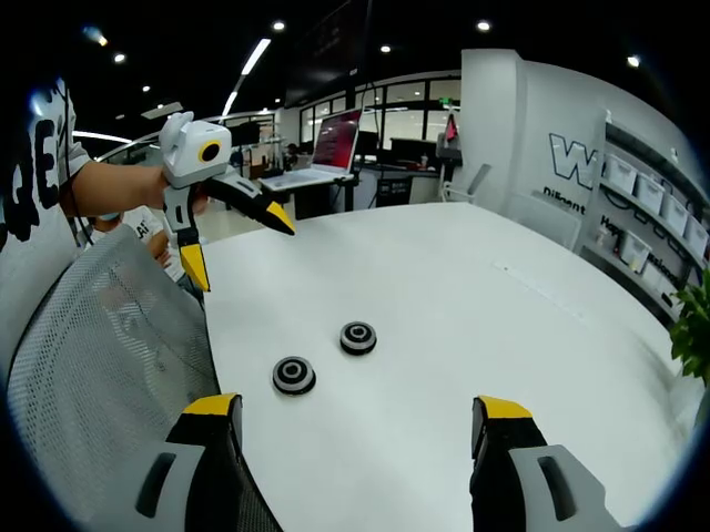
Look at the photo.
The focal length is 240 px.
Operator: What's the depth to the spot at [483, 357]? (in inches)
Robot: 10.6 in
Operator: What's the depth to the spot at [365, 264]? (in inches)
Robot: 17.8 in
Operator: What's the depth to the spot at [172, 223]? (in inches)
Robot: 7.6 in
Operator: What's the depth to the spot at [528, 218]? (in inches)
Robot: 58.1 in
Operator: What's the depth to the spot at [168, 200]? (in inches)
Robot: 7.3 in
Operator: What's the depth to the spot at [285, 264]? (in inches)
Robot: 17.1 in
